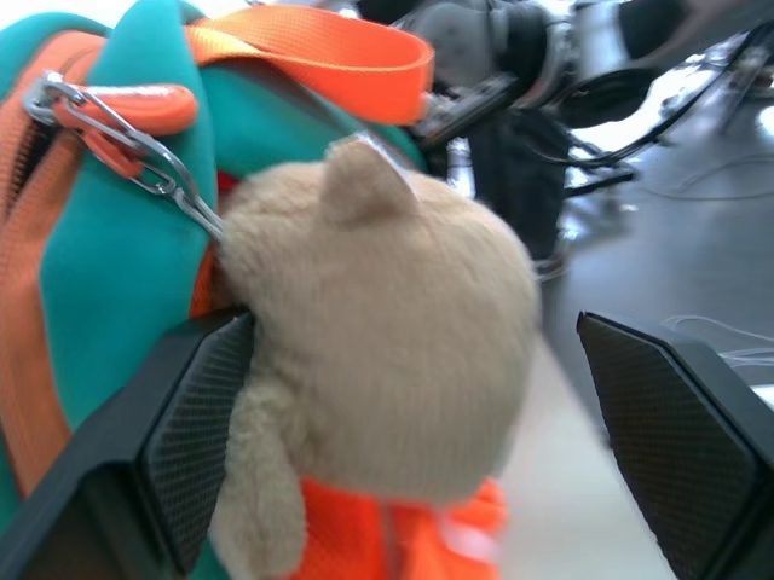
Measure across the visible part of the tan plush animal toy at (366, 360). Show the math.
Physical size ≈ 5.5 cm
Edges: (253, 357), (530, 365)
Size in the image = √((530 − 253)² + (365 − 357)²) = 277 px
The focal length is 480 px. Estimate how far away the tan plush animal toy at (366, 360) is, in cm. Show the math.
Distance = focal length × physical size ÷ size in the image = 480 × 5.5 ÷ 277 = 9.5 cm
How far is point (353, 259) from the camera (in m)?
0.092
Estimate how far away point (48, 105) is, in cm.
8.9
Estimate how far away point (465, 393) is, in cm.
9.2
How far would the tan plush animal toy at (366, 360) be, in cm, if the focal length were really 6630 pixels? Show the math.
Distance = focal length × physical size ÷ size in the image = 6630 × 5.5 ÷ 277 = 131.6 cm
